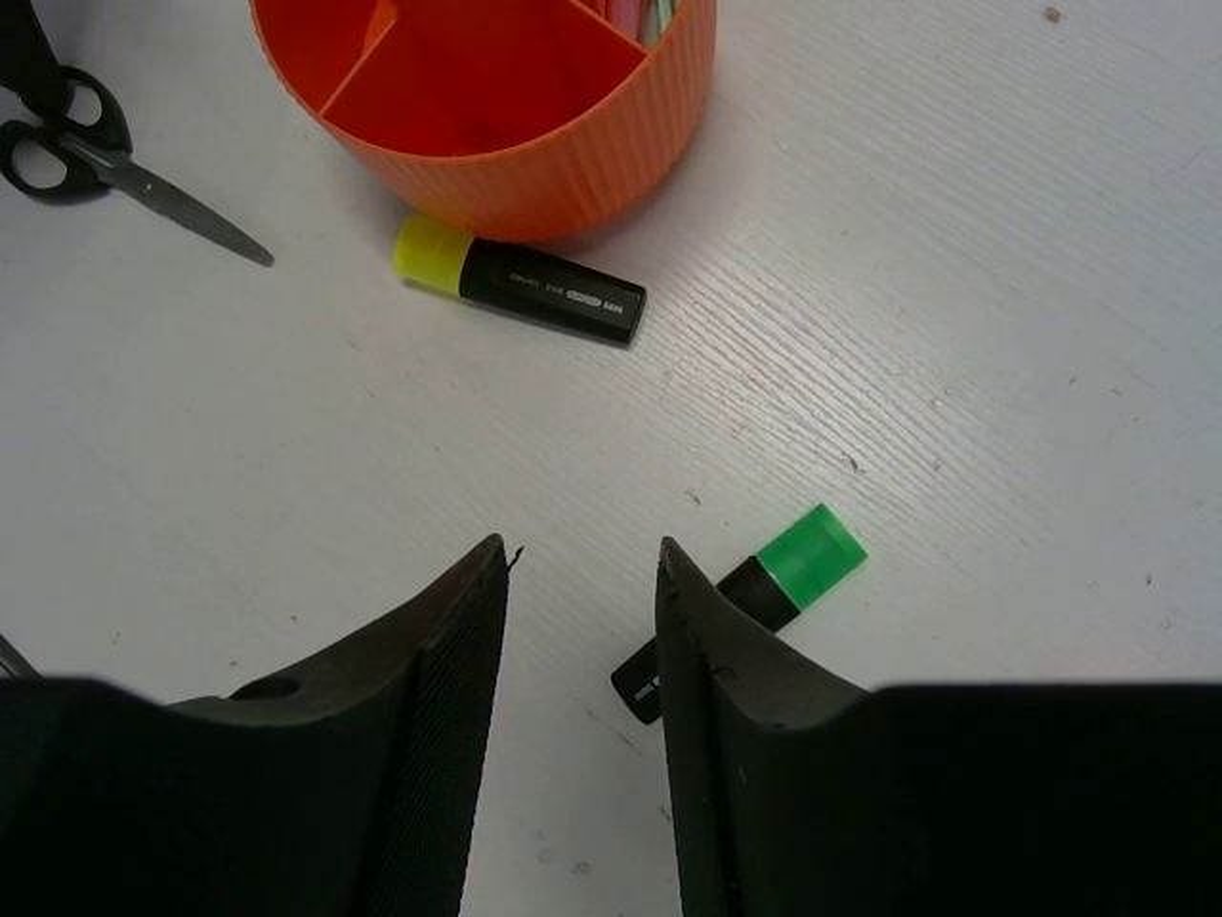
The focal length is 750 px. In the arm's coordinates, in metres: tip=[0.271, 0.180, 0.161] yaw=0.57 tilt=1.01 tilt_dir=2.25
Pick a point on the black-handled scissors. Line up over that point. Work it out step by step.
Black-handled scissors: at (96, 151)
Where the gripper would land: (660, 553)
Error right in the picture ≈ -0.264 m
Error up in the picture ≈ 0.186 m
Picture right, in the arm's axes = (cos(yaw), sin(yaw)) = (cos(0.57), sin(0.57)) = (0.842, 0.540)
Picture up, in the arm's axes = (-sin(yaw), cos(yaw)) = (-0.540, 0.842)
Move = error right × picture right + error up × picture up = -0.264 × (0.842, 0.540) + 0.186 × (-0.540, 0.842) = (-0.323, 0.014) m
Target = tip + move = (0.271, 0.180) + (-0.323, 0.014) = (-0.052, 0.194) m
Length of the move = √((-0.323)² + 0.014²) = 0.323 m
Lined up before moving (within 0.02 m)? 0.323 ≥ 0.02, so no
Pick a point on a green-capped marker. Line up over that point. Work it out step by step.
Green-capped marker: at (774, 583)
Where the gripper would land: (660, 553)
Error right in the picture ≈ 0.043 m
Error up in the picture ≈ -0.011 m
Picture right, in the arm's axes = (cos(yaw), sin(yaw)) = (cos(0.57), sin(0.57)) = (0.842, 0.540)
Picture up, in the arm's axes = (-sin(yaw), cos(yaw)) = (-0.540, 0.842)
Move = error right × picture right + error up × picture up = 0.043 × (0.842, 0.540) + (-0.011) × (-0.540, 0.842) = (0.042, 0.014) m
Target = tip + move = (0.271, 0.180) + (0.042, 0.014) = (0.313, 0.194) m
Length of the move = √(0.042² + 0.014²) = 0.044 m
Lined up before moving (within 0.02 m)? 0.044 ≥ 0.02, so no
